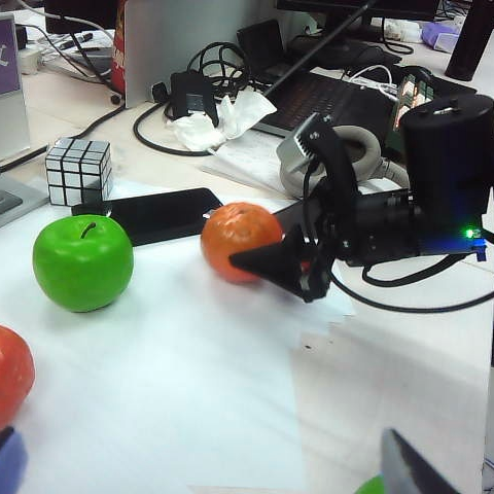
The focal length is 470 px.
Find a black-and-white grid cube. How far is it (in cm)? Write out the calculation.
Location: (78, 171)
Edges: (77, 139), (77, 204)
Size in pixels = 204 − 139 = 65 px
Actual size ≈ 7.5 cm
Distance from the camera = focal length × actual size / size in pixels = 470 × 7.5 / 65 = 54.2 cm
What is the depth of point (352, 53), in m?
1.164
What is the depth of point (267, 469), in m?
0.316
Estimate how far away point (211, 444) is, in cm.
32.5
